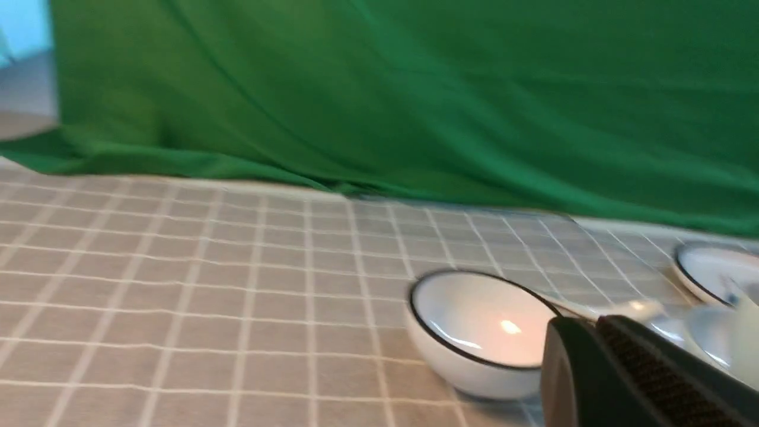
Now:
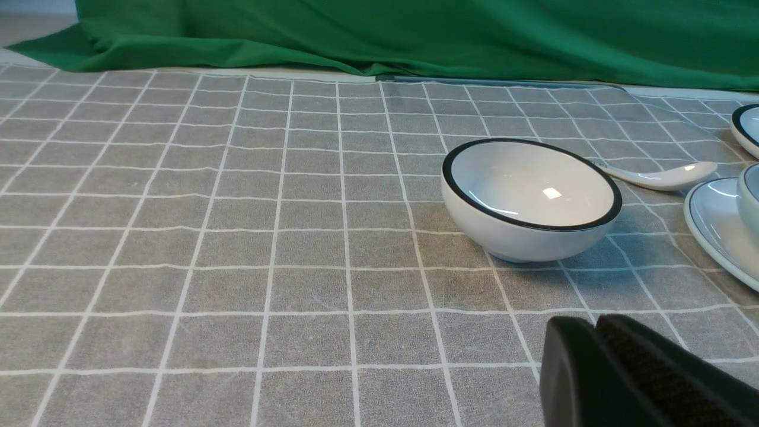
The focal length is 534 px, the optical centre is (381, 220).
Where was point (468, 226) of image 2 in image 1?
[432, 358]
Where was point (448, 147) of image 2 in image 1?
[411, 271]
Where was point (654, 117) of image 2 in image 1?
[603, 251]
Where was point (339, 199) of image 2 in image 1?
[306, 321]
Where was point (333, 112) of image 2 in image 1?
[303, 229]
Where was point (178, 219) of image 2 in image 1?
[144, 337]
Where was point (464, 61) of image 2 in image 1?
[428, 187]
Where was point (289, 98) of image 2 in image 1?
[261, 212]
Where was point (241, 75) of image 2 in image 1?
[215, 187]
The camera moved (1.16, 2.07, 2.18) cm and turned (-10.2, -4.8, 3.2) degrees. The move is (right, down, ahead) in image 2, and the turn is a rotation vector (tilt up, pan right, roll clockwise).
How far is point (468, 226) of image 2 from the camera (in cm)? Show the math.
In image 1: (432, 358)
Lens distortion: small
With the camera's turn undone = (432, 358) rotated by (10.2, 4.8, -3.2) degrees = (480, 257)
Parallax in y = 257 - 226 = 31 px
Pixels from centre = 257 - 220 = 37 px
Depth = (focal length * move down - pixels from centre * move ahead) / parallax = (534 * 2.07 - 37 * 2.18) / 31 = (1105.38 - 80.66) / 31 = 1024.72 / 31 = 33.1 cm
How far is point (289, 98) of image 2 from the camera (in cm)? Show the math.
In image 1: (261, 212)
Lens distortion: small
With the camera's turn undone = (261, 212) rotated by (10.2, 4.8, -3.2) degrees = (303, 122)
Parallax in y = 122 - 98 = 24 px
Pixels from centre = 122 - 220 = -98 px
Depth = (focal length * move down - pixels from centre * move ahead) / parallax = (534 * 2.07 - (-98) * 2.18) / 24 = (1105.38 - (-213.64)) / 24 = 1319.02 / 24 = 55.0 cm
